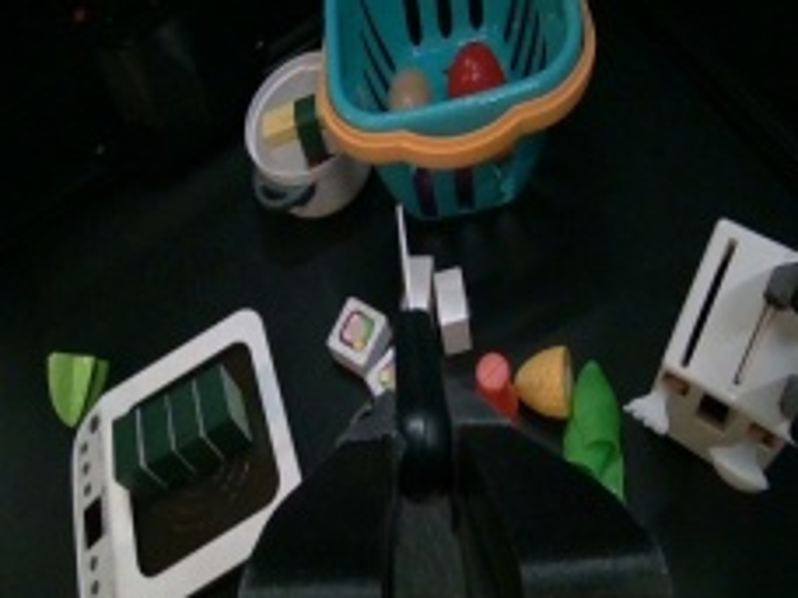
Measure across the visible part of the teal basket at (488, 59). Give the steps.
Real size ≈ 17.5 cm
Opposite edges: (327, 59), (589, 59)
Apparent size = 589 - 327 = 262 px
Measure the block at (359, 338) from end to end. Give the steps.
Real size ≈ 3.9 cm
Opposite edges: (337, 325), (382, 352)
Apparent size = √((382 - 337)² + (352 - 325)²) = 52 px
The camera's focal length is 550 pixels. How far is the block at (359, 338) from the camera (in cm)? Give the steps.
Depth = focal length × real size / apparent size = 550 × 3.9 / 52 = 41.2 cm
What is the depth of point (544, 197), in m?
0.462
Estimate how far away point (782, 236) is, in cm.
40.3
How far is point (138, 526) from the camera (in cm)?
39.4
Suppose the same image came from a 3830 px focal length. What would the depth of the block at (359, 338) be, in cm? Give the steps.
Depth = focal length × real size / apparent size = 3830 × 3.9 / 52 = 287.2 cm
